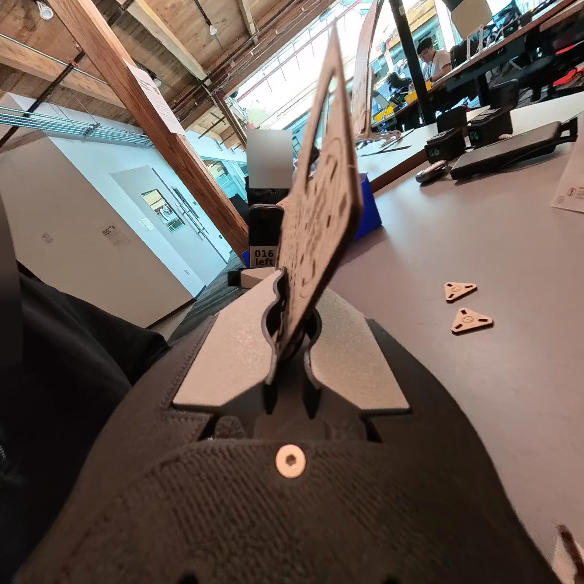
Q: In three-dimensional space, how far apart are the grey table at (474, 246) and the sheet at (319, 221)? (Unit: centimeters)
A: approximately 28.1 centimeters
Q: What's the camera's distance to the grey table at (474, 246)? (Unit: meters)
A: approximately 0.283 meters
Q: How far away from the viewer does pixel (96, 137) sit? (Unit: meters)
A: approximately 3.928 meters
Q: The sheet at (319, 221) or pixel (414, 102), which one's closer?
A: the sheet at (319, 221)
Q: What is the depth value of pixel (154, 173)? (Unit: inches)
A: approximately 187.8 inches
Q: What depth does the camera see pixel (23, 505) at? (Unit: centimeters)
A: approximately 19.4 centimeters
